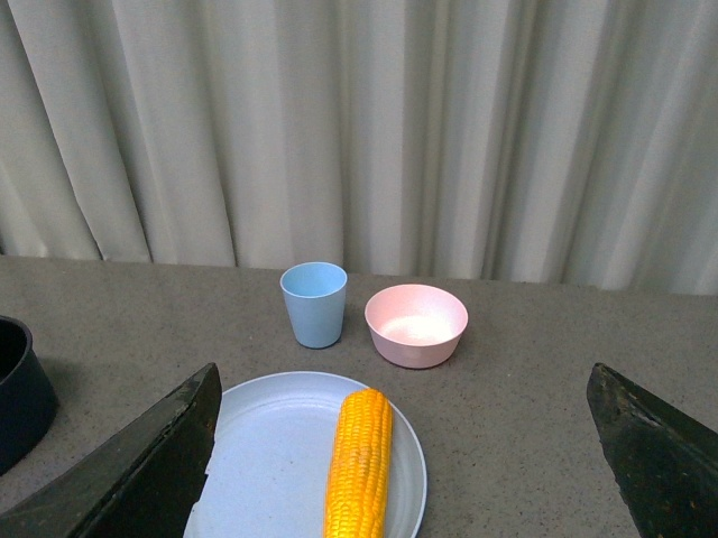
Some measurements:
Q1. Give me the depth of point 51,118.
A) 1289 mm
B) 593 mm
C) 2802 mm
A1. B)

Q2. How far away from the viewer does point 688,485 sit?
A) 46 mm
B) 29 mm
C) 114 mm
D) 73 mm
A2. D)

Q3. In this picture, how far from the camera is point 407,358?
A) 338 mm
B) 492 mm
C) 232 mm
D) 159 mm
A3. B)

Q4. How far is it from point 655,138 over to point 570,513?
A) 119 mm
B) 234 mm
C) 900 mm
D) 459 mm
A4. D)

